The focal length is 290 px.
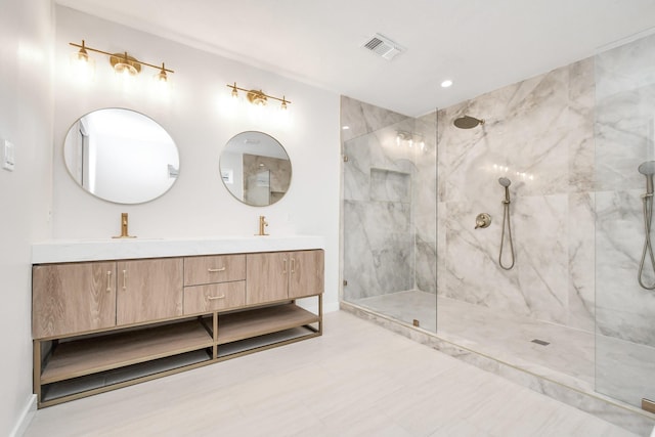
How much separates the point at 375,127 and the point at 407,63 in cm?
104

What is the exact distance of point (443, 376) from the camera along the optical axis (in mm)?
1927

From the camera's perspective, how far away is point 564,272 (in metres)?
2.73

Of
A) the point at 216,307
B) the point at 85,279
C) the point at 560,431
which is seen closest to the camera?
the point at 560,431

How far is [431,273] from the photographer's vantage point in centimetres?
290

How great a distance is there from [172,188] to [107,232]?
1.80ft

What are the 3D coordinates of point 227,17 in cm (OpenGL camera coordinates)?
(-75, 151, -216)

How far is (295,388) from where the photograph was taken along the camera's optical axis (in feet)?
5.84

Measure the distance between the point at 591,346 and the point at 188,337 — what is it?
3.07 meters

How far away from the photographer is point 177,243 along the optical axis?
1.96m

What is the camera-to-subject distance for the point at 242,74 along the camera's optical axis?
2725mm

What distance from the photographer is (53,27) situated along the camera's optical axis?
1974 mm

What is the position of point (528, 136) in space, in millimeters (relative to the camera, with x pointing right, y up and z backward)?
(2097, 854, -3002)

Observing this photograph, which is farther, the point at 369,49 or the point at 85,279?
the point at 369,49

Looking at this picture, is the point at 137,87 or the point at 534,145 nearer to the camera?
the point at 137,87

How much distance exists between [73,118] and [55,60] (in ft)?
1.28

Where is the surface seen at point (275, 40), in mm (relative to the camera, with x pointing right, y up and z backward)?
(-436, 1503, -2430)

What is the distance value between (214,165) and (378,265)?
200cm

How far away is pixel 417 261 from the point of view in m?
3.09

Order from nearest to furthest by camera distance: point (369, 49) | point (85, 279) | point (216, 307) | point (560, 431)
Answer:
point (560, 431), point (85, 279), point (216, 307), point (369, 49)

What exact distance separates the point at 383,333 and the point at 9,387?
7.85 ft

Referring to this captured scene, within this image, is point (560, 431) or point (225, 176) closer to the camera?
point (560, 431)

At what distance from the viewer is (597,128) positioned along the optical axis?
6.09 ft
